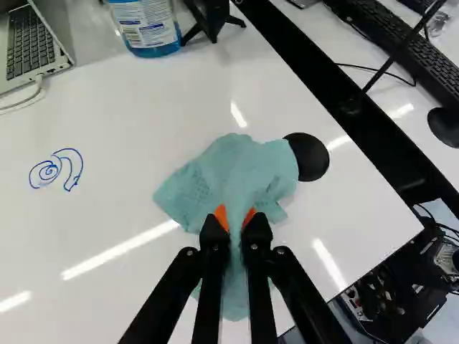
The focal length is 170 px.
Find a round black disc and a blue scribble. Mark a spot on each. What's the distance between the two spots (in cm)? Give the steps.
Round black disc: at (309, 158), depth ≈ 28.2 cm
Blue scribble: at (49, 172), depth ≈ 26.3 cm
Offset in the image plane ≈ 41.7 cm
Depth offset = 28.2 - 26.3 = 1.9 cm
Total distance = √(offset in the image plane² + depth offset²) = √(41.7² + 1.9²) = 41.7 cm
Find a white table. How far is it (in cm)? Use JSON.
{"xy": [135, 215], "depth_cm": 24.7}
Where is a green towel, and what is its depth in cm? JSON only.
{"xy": [229, 168], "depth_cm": 19.0}
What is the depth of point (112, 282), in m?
0.22
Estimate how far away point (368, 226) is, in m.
0.25
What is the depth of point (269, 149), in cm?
20.3
